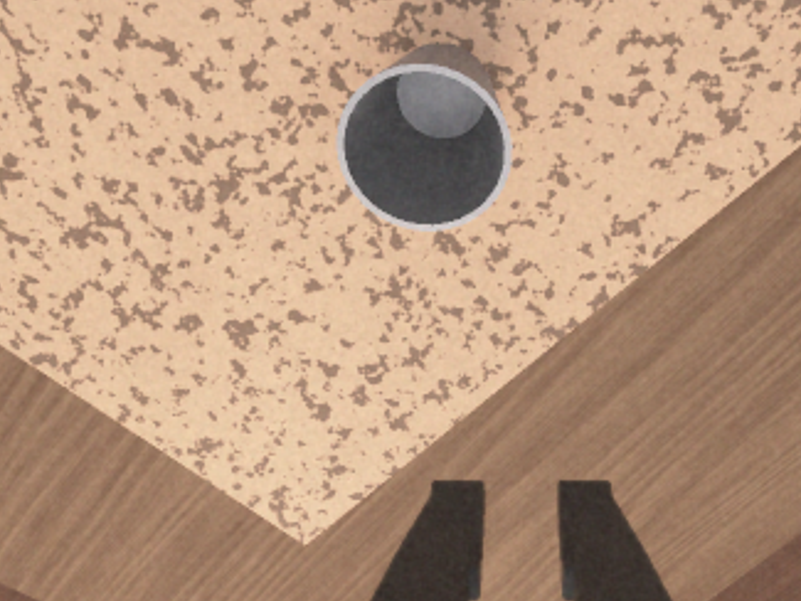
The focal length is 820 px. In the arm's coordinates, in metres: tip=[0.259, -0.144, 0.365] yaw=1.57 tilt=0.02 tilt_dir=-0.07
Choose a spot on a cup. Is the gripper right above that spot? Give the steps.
Cup: at (427, 141)
Spot straight below the gripper: (521, 80)
Gap right in the image: about -0.046 m
Gap up in the image: about -0.028 m
Image right, in the arm's axes = (cos(yaw), sin(yaw)) = (cos(1.57), sin(1.57)) = (0.001, 1.000)
Image up, in the arm's axes = (-sin(yaw), cos(yaw)) = (-1.000, 0.001)
Move = gap right * image right + gap up * image up = -0.046 * (0.001, 1.000) + (-0.028) * (-1.000, 0.001) = (0.028, -0.046) m
Goal = tip + move = (0.259, -0.144) + (0.028, -0.046) = (0.287, -0.190) m
Length of the move = sqrt(0.028^2 + (-0.046)^2) = 0.054 m
Lined up (within 0.02 m)? 0.054 >= 0.02, so no
